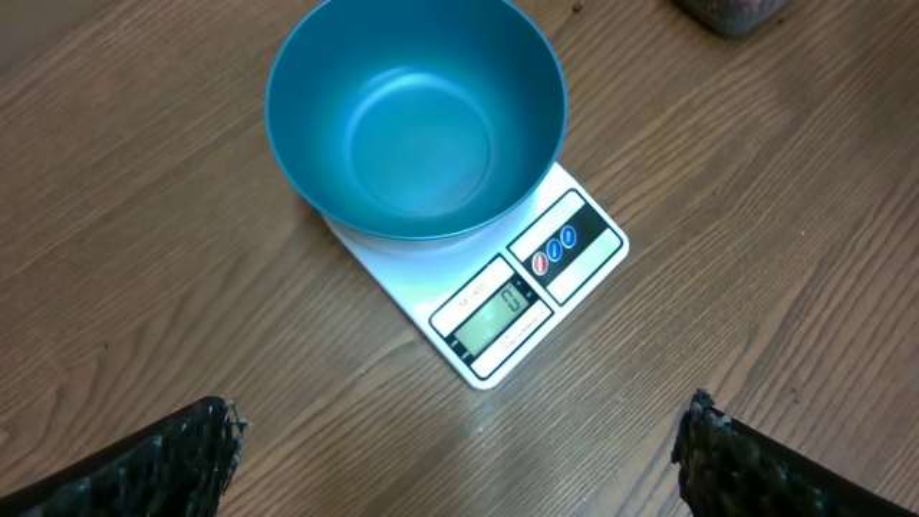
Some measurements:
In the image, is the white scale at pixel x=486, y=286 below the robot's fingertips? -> nope
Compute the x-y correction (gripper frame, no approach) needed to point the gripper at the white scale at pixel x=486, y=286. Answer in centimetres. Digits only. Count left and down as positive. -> [-1.7, 8.1]
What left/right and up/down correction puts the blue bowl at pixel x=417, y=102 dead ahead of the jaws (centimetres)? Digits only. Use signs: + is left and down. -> [3.1, -2.7]
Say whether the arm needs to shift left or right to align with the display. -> right
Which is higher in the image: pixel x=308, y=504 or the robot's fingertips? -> the robot's fingertips
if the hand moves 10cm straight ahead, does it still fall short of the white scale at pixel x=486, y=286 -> yep
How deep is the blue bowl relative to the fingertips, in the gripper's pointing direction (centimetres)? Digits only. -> 26.7
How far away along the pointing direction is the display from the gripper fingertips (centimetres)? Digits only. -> 19.8
